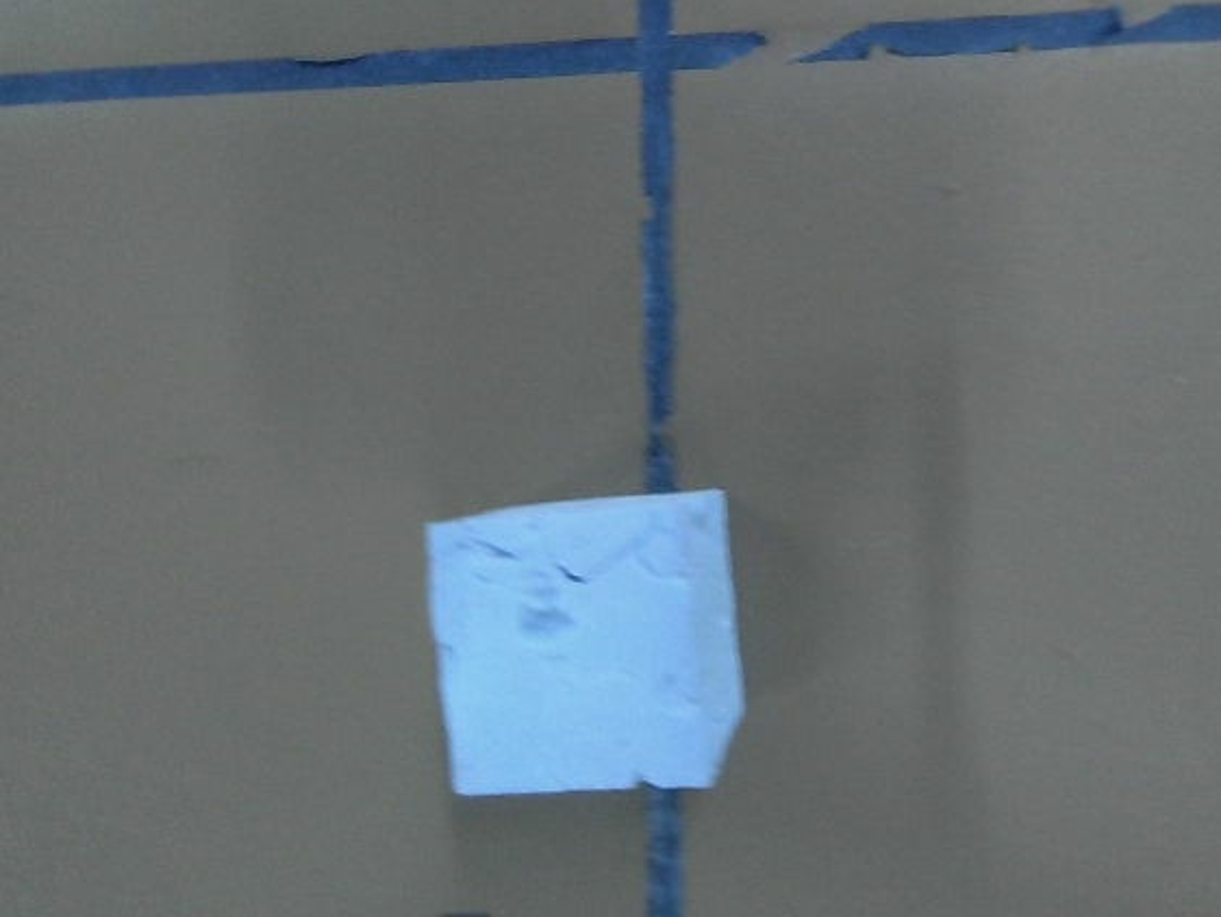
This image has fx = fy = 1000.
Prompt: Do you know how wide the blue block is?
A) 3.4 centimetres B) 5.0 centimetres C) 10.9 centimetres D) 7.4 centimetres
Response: D

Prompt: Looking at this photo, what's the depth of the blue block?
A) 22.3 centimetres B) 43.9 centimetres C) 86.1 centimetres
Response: A

